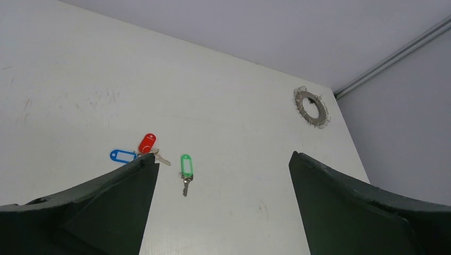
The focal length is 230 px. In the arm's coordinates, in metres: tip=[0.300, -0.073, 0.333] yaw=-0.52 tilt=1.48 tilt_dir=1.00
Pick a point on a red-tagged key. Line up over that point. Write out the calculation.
Red-tagged key: pixel (148, 145)
Going straight down, the gripper lands at: (133, 232)
Gap right in the picture: about -0.008 m, after correcting for the viewing angle (in raw pixels, the point is right of the landing spot)
Gap up in the picture: about 0.155 m
Picture right, in the arm's axes = (cos(yaw), sin(yaw)) = (cos(-0.52), sin(-0.52)) = (0.868, -0.497)
Picture up, in the arm's axes = (-sin(yaw), cos(yaw)) = (0.497, 0.868)
Move = gap right * picture right + gap up * picture up = -0.008 * (0.868, -0.497) + 0.155 * (0.497, 0.868) = (0.070, 0.139) m
Goal = tip + move = (0.300, -0.073) + (0.070, 0.139) = (0.370, 0.066) m
Distance to move = sqrt(0.070^2 + 0.139^2) = 0.156 m
Lined up to begin with (within 0.02 m)? 0.156 >= 0.02, so no
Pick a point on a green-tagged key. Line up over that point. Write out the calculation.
Green-tagged key: pixel (185, 159)
Going straight down, the gripper lands at: (133, 232)
Gap right in the picture: about 0.071 m
Gap up in the picture: about 0.147 m
Picture right, in the arm's axes = (cos(yaw), sin(yaw)) = (cos(-0.52), sin(-0.52)) = (0.868, -0.497)
Picture up, in the arm's axes = (-sin(yaw), cos(yaw)) = (0.497, 0.868)
Move = gap right * picture right + gap up * picture up = 0.071 * (0.868, -0.497) + 0.147 * (0.497, 0.868) = (0.135, 0.092) m
Goal = tip + move = (0.300, -0.073) + (0.135, 0.092) = (0.435, 0.019) m
Distance to move = sqrt(0.135^2 + 0.092^2) = 0.163 m
Lined up to begin with (within 0.02 m)? 0.163 >= 0.02, so no
